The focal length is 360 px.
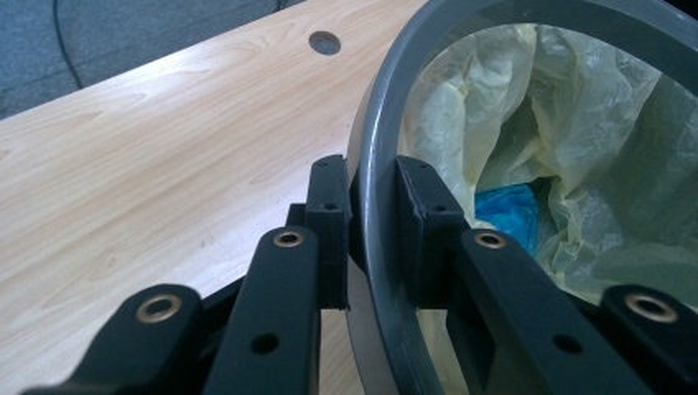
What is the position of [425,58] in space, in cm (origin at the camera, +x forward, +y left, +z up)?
(12.8, -2.7, 5.0)

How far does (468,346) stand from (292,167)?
1.243 ft

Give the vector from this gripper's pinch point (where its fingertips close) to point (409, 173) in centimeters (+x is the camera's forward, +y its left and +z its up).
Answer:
(-1.0, -1.2, 0.2)

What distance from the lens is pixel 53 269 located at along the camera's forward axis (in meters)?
0.33

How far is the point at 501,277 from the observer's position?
6.5 cm

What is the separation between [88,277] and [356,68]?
16.40 inches

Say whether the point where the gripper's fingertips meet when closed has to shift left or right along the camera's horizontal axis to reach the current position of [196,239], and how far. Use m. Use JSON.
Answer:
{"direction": "left", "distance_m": 0.164}

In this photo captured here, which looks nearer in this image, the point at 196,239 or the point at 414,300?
the point at 414,300

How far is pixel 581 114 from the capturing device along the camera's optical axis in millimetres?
229

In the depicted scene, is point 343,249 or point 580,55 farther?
point 580,55

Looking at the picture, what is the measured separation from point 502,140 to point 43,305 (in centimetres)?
41.8

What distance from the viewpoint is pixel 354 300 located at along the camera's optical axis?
0.303 feet

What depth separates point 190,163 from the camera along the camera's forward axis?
0.41m

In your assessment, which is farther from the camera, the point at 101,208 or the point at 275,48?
the point at 275,48

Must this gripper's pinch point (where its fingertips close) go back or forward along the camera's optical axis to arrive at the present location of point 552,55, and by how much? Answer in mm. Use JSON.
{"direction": "forward", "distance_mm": 102}

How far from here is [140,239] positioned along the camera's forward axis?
14.16 inches

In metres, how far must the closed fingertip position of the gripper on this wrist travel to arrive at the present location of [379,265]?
0.03

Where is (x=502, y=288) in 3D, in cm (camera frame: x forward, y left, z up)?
(6.2, -2.7, -1.6)

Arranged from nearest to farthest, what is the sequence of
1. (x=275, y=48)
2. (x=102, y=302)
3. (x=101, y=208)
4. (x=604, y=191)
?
(x=604, y=191)
(x=102, y=302)
(x=101, y=208)
(x=275, y=48)

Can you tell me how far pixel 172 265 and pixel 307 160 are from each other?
0.624 feet

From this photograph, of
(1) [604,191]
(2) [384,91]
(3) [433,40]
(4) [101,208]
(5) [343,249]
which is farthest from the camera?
(4) [101,208]

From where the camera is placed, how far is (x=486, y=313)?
0.207 feet

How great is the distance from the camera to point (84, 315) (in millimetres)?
322

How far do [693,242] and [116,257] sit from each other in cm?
47.7

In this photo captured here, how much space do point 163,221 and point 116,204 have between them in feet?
0.17

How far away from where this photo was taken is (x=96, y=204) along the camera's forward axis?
1.193 feet

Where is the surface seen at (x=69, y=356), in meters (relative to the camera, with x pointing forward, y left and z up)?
(0.307, 0.242, -0.138)
